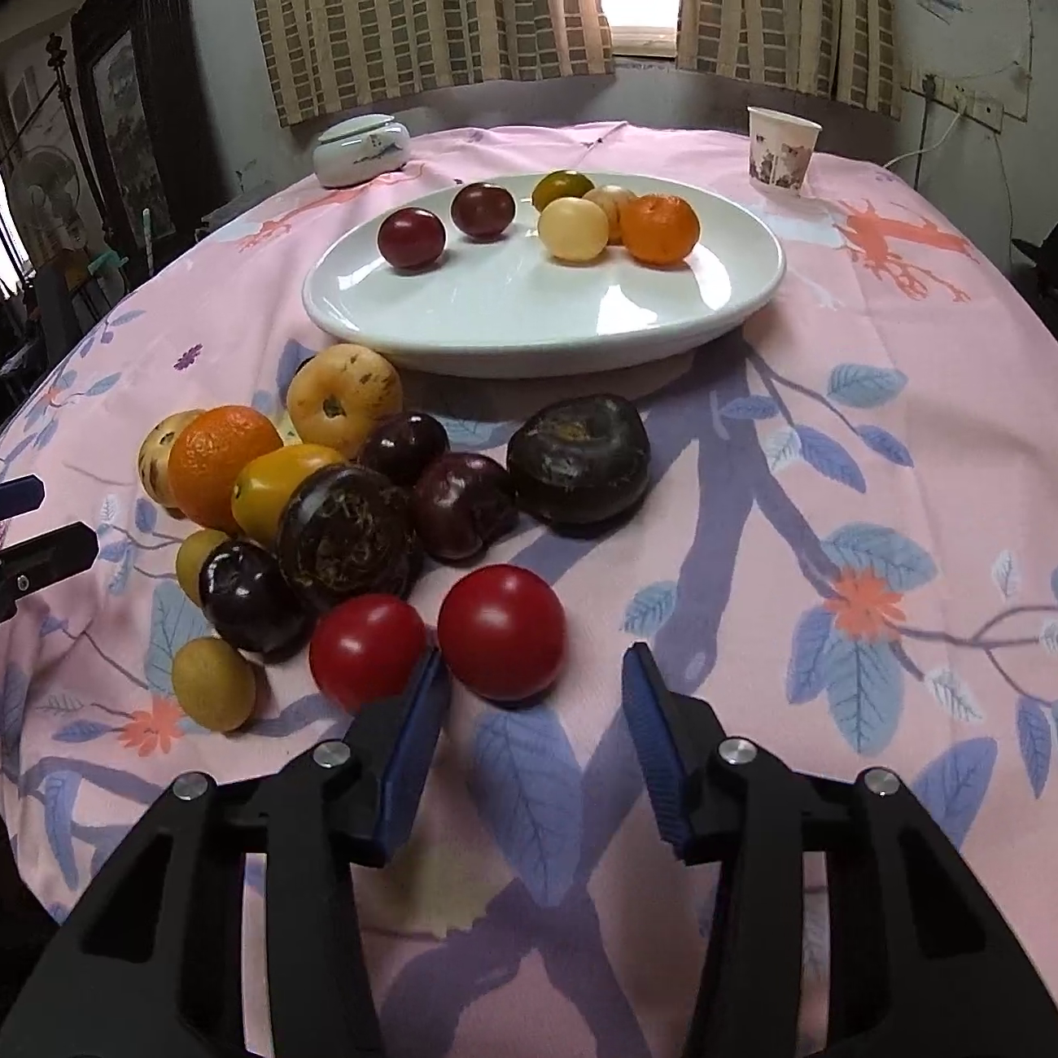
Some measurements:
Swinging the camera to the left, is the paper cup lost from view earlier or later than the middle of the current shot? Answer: Earlier.
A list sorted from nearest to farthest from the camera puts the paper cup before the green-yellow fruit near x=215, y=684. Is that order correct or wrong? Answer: Wrong.
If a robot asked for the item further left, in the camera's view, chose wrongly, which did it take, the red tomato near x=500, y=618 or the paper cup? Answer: The paper cup.
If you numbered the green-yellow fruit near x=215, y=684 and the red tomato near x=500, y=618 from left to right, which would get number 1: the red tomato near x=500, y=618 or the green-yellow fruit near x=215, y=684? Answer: The green-yellow fruit.
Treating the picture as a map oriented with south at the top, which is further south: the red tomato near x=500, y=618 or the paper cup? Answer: The paper cup.
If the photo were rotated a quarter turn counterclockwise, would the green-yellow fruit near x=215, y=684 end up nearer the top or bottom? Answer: Bottom.
